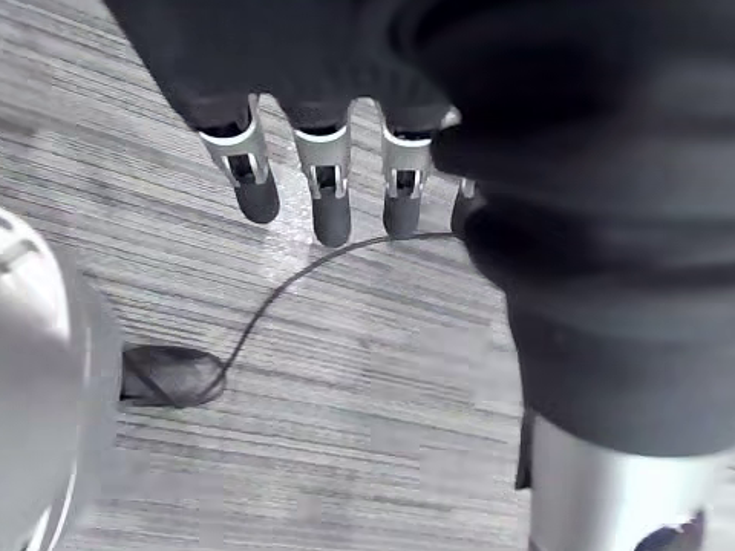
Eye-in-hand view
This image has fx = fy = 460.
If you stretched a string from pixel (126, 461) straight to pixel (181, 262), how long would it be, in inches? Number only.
9.2
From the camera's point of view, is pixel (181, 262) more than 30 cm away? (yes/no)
Yes.
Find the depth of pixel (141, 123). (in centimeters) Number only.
52.9
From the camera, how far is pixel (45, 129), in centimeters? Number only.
50.6
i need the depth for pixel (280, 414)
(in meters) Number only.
0.570
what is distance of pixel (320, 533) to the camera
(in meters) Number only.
0.584
